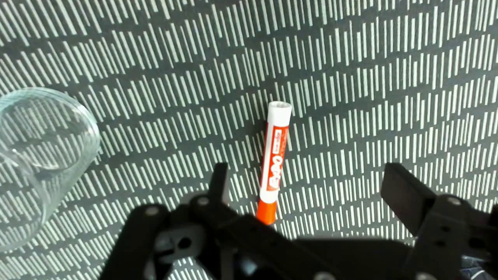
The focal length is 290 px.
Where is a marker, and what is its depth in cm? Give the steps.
Pixel: (276, 163)
Opposite edges: (263, 162), (282, 164)
Apparent size = sqrt((282 - 263)^2 + (164 - 162)^2) = 19 px
Actual size ≈ 1.6 cm
Depth = focal length * actual size / apparent size = 290 * 1.6 / 19 = 24.4 cm
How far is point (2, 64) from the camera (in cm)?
20.6
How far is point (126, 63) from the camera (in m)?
0.214
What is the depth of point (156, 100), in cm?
22.8
